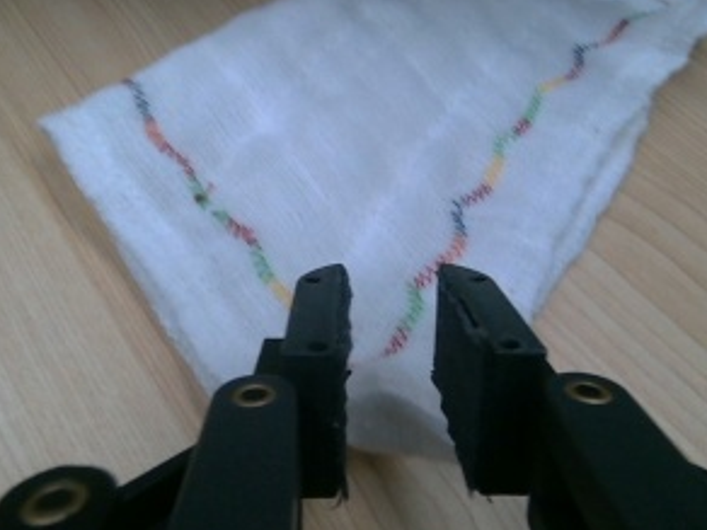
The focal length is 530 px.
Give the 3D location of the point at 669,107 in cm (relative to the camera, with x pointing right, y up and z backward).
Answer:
(12.7, 6.3, -21.1)

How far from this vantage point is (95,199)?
0.154 meters

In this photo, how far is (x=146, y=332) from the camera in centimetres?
13.8

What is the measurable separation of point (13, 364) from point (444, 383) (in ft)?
0.354

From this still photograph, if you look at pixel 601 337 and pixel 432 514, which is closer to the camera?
pixel 432 514

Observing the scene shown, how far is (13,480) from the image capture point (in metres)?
0.118

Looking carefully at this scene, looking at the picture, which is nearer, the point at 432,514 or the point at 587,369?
the point at 432,514

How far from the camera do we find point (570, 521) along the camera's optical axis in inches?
2.56

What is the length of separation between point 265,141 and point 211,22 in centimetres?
6.0

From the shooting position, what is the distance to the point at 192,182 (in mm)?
162

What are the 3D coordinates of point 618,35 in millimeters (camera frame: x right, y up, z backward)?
(108, 94, -216)

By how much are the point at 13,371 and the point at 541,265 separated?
0.485 feet

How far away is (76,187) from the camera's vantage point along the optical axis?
15.6 centimetres

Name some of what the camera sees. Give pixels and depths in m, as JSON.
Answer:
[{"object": "cloth", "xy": [369, 127], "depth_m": 0.180}]

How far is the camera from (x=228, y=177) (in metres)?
0.165

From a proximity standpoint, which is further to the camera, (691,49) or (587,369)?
(691,49)

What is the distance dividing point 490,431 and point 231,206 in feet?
0.362

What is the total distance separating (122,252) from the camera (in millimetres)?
148
